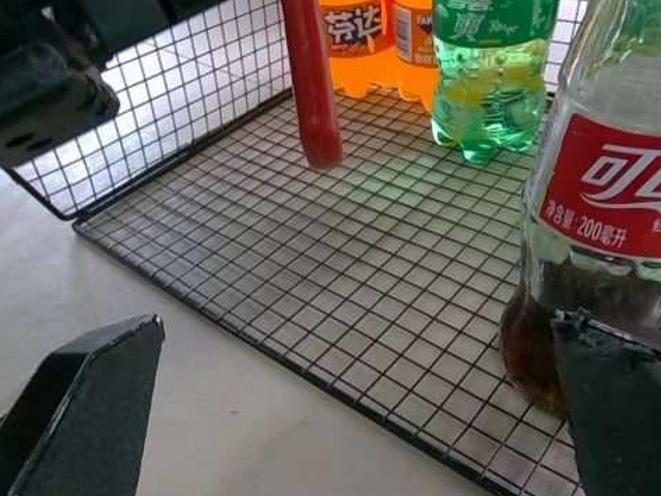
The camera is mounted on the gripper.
Question: What is the depth value of point <285, 221>?
[a] 30 cm
[b] 17 cm
Answer: [a]

Question: What's the distance to point <51, 74> from the camera position?
[a] 3 cm
[b] 2 cm
[c] 9 cm
[d] 6 cm
Answer: [c]

Question: Identify whichever of point <396, 32> and point <619, 178> lies farther from the camera.
[a] point <396, 32>
[b] point <619, 178>
Answer: [a]

Question: Between point <368, 415> and point <484, 295>, what's closest to the camera?
[a] point <484, 295>
[b] point <368, 415>
Answer: [b]

Question: Straight-line distance, point <51, 74> to point <619, 178>?
[a] 56 cm
[b] 26 cm
[c] 117 cm
[d] 13 cm
Answer: [d]

Question: Camera-to-point <438, 239> range?
[a] 8 cm
[b] 28 cm
[c] 4 cm
[d] 15 cm
Answer: [b]

